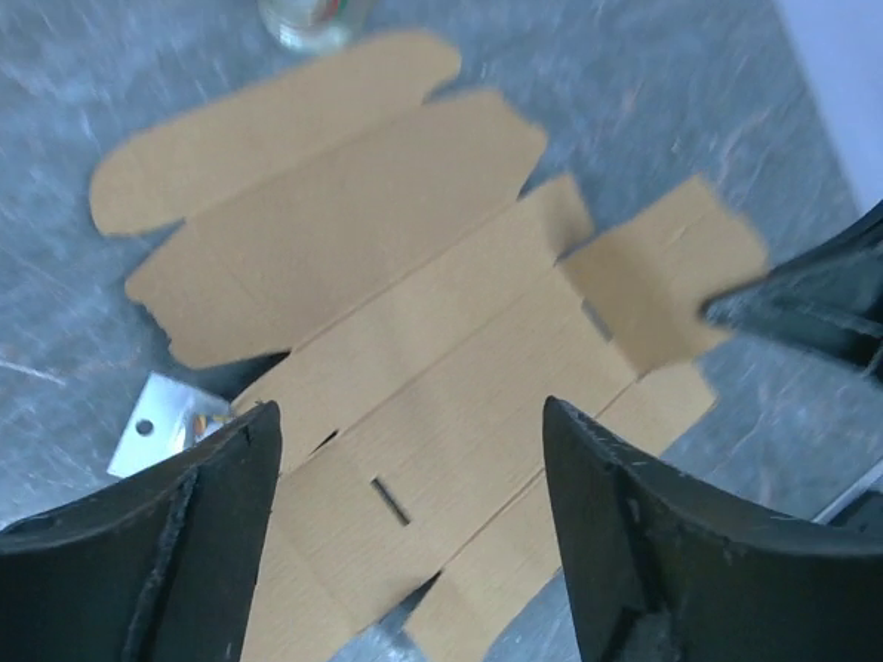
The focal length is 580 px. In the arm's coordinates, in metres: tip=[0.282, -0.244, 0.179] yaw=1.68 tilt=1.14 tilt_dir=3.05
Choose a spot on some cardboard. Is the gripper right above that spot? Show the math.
Cardboard: at (390, 259)
Spot straight below the gripper: (280, 448)
Error right in the image ≈ 0.060 m
Error up in the image ≈ 0.112 m
Image right, in the arm's axes = (cos(yaw), sin(yaw)) = (cos(1.68), sin(1.68)) = (-0.109, 0.994)
Image up, in the arm's axes = (-sin(yaw), cos(yaw)) = (-0.994, -0.109)
Move = error right × image right + error up × image up = 0.060 × (-0.109, 0.994) + 0.112 × (-0.994, -0.109) = (-0.118, 0.047) m
New position = tip + move = (0.282, -0.244) + (-0.118, 0.047) = (0.164, -0.197) m
Length of the move = √((-0.118)² + 0.047²) = 0.127 m
Lined up (within 0.02 m)? 0.127 ≥ 0.02, so no
